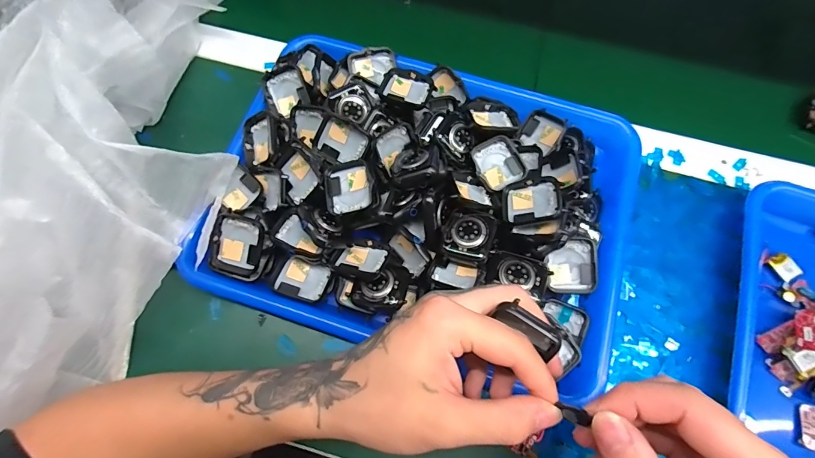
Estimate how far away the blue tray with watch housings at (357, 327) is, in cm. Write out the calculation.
Endpoints: (175, 265), (609, 388)
Actual size ≈ 36.9 cm
Apparent size = √((609 − 175)² + (388 − 265)²) = 451 px
Focal length ≈ 390 px
Depth = focal length × actual size / apparent size = 390 × 36.9 / 451 = 31.9 cm
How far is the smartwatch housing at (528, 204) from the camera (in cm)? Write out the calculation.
Endpoints: (502, 208), (561, 195)
Actual size ≈ 4.7 cm
Apparent size = √((561 − 502)² + (208 − 195)²) = 60 px
Depth = focal length × actual size / apparent size = 390 × 4.7 / 60 = 30.6 cm
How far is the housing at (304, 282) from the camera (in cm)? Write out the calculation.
Endpoints: (274, 273), (325, 291)
Actual size ≈ 4.2 cm
Apparent size = √((325 − 274)² + (291 − 273)²) = 54 px
Depth = focal length × actual size / apparent size = 390 × 4.2 / 54 = 30.3 cm
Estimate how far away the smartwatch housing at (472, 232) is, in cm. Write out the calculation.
Endpoints: (441, 231), (496, 231)
Actual size ≈ 4.2 cm
Apparent size = 496 − 441 = 55 px
Depth = focal length × actual size / apparent size = 390 × 4.2 / 55 = 29.8 cm
